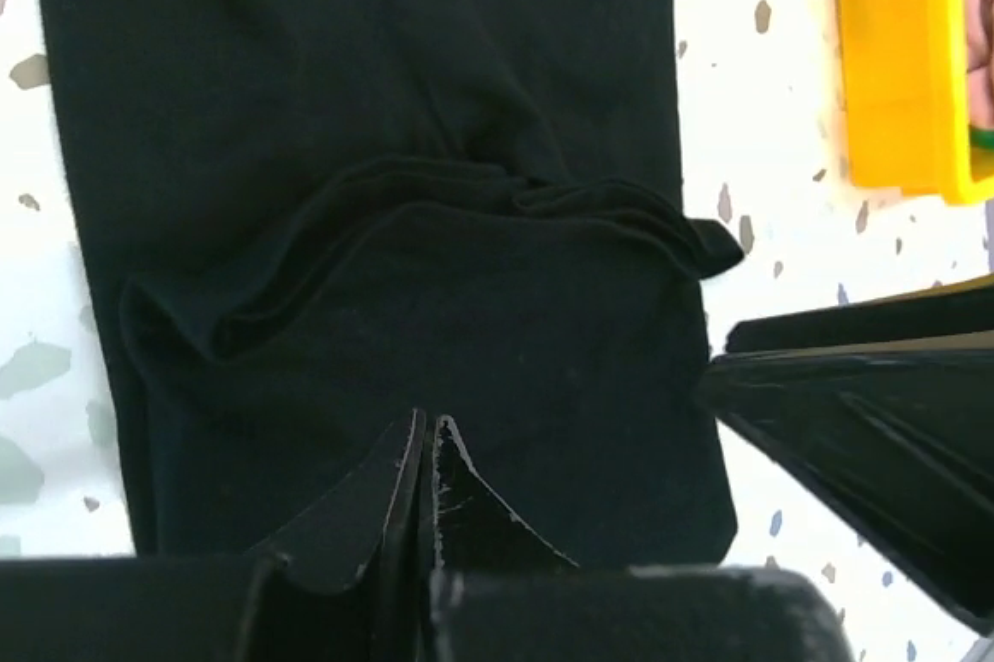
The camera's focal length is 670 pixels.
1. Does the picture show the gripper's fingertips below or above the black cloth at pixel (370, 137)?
below
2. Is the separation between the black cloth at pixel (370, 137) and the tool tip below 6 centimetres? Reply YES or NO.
NO
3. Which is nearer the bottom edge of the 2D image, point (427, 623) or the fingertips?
point (427, 623)
